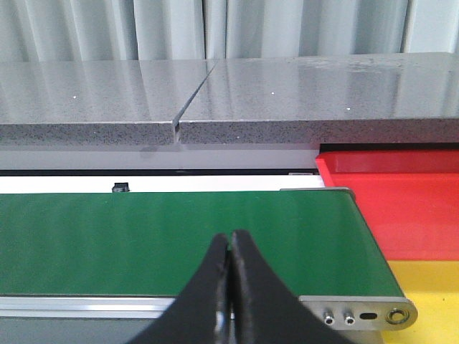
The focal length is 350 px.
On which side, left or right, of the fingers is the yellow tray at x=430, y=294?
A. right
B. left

A.

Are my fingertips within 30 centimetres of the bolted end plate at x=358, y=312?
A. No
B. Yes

B.

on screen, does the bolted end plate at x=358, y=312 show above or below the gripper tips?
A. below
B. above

A.

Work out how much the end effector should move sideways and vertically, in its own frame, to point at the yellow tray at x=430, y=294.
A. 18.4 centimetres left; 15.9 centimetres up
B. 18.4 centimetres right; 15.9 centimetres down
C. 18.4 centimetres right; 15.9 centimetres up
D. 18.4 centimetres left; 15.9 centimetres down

B.

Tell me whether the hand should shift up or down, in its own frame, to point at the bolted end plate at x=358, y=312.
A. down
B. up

A.

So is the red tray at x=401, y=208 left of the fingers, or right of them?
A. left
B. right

B.

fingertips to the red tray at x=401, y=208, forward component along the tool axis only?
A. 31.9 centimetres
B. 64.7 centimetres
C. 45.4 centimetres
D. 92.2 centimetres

A.

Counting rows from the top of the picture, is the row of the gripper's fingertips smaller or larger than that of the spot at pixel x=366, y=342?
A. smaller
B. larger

A.

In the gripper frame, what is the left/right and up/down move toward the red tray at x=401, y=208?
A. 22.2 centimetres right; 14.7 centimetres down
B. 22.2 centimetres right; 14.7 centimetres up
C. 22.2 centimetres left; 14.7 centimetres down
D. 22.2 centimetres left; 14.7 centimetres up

A.

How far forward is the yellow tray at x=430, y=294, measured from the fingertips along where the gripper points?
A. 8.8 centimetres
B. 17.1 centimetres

B.

